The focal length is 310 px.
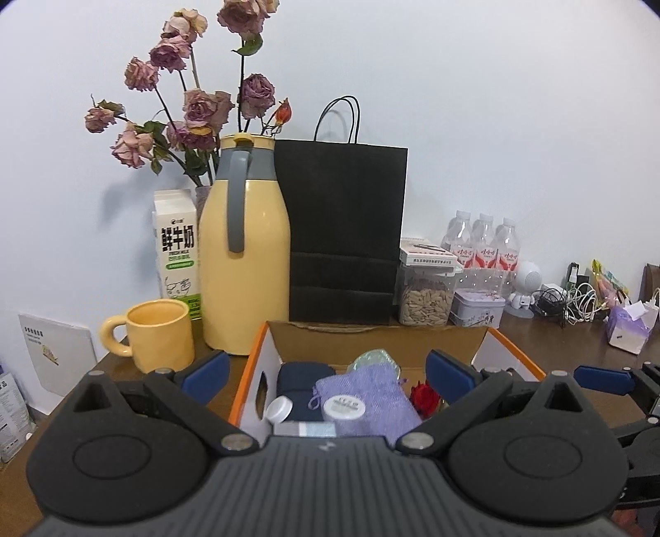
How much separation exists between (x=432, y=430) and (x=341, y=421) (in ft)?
0.640

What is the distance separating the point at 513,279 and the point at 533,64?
0.577m

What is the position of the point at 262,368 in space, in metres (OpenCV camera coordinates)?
(-0.072, 0.102, 0.326)

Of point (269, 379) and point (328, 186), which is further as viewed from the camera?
point (328, 186)

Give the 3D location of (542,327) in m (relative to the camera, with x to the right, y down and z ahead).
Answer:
(0.495, 0.118, 0.579)

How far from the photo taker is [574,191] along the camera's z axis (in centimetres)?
61.9

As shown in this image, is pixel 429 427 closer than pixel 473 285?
Yes

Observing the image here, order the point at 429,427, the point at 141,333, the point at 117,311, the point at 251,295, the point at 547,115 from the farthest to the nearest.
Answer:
1. the point at 117,311
2. the point at 547,115
3. the point at 251,295
4. the point at 141,333
5. the point at 429,427

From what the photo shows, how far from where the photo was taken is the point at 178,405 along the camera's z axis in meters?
0.072

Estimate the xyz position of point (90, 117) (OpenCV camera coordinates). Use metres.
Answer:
(-0.429, -0.286, 0.374)

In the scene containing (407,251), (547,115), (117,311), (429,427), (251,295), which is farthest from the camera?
(117,311)

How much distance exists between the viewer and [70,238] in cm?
62.9

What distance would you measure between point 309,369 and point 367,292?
0.233m

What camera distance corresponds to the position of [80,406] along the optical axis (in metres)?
0.062

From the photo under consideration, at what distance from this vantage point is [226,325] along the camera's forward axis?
41.6 cm

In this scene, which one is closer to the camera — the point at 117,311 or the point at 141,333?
the point at 141,333

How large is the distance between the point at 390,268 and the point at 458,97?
42.7 centimetres

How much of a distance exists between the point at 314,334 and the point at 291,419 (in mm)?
143

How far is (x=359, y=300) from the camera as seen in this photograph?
0.563 m

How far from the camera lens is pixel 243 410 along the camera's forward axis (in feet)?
0.771

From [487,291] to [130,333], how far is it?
661mm

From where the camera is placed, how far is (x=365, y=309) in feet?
1.861

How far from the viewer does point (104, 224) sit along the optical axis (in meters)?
0.625
